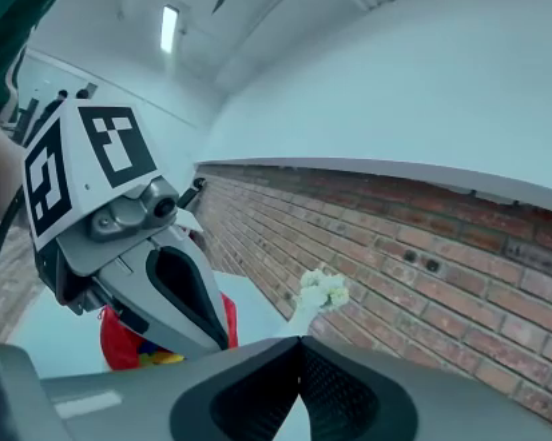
Is the spot at (222,281) more in the foreground than the spot at (158,124)?
Answer:
Yep.
Compared with the spot at (128,203), is the spot at (349,63) farther from the camera?
Answer:
Yep.
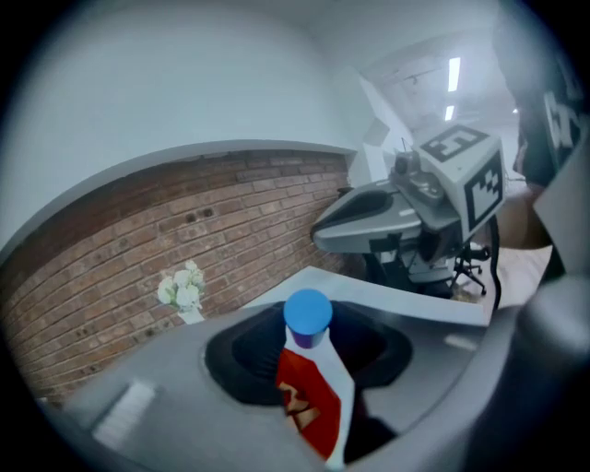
Is the spot at (327,128) more in the foreground than the spot at (226,259)?
Answer:
Nope.
Compared with the spot at (244,118), is the spot at (375,167) farther from the camera?
Answer:
Yep.
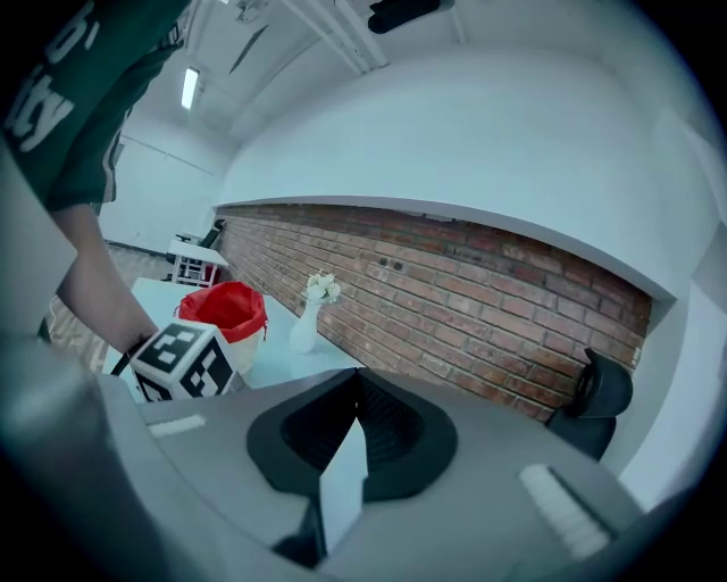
Is the spot at (219,343) more in the foreground than the spot at (415,211)?
Answer:
Yep.
Compared with the spot at (302,217), is the spot at (509,200) farther from the camera?
Answer:
Nope.
